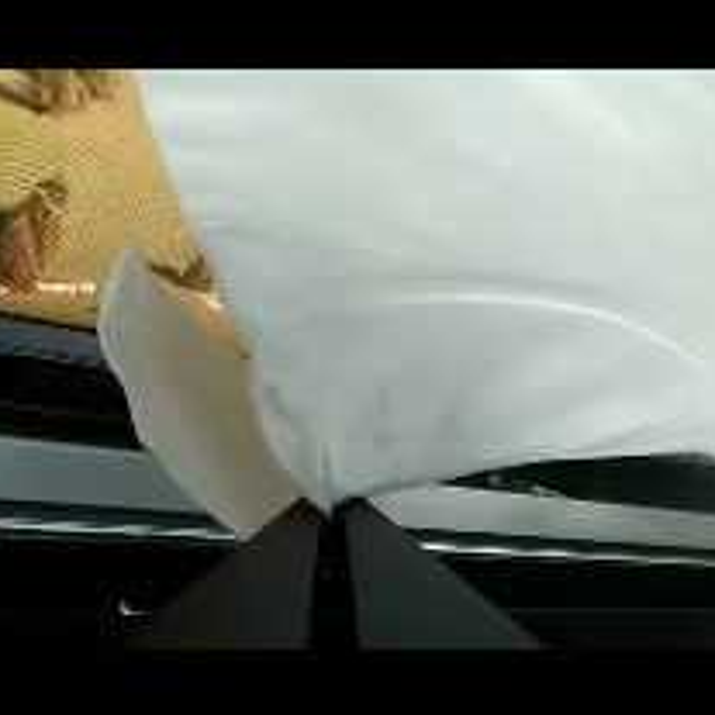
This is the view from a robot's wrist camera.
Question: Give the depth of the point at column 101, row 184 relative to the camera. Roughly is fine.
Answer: ~26 cm

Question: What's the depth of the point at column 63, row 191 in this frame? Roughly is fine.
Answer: ~25 cm

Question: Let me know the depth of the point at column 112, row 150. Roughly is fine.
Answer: ~25 cm

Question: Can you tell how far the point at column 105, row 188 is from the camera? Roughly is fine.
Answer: ~26 cm

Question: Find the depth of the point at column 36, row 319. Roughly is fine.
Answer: ~27 cm

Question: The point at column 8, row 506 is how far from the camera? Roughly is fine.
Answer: ~29 cm

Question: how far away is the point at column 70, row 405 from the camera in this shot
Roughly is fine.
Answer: ~28 cm

